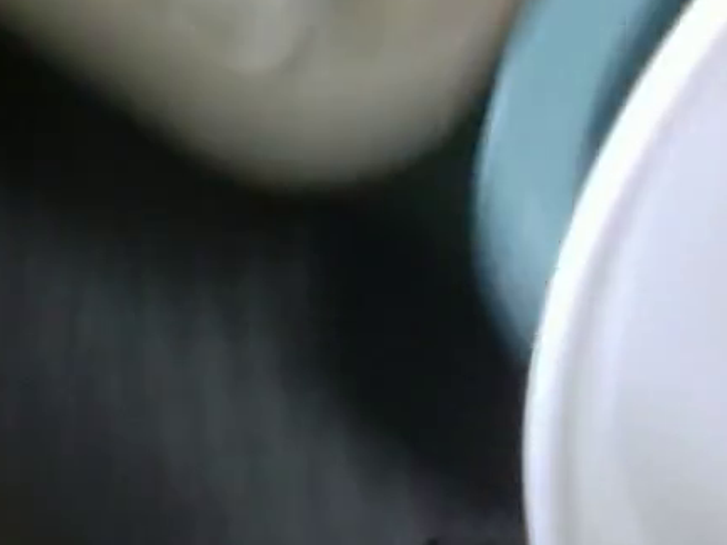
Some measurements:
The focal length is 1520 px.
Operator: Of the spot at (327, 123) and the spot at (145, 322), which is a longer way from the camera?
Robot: the spot at (145, 322)
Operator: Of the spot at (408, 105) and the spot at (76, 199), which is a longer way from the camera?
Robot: the spot at (76, 199)
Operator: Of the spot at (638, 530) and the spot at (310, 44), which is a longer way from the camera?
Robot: the spot at (310, 44)
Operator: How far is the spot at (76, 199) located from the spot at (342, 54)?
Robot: approximately 8.4 cm
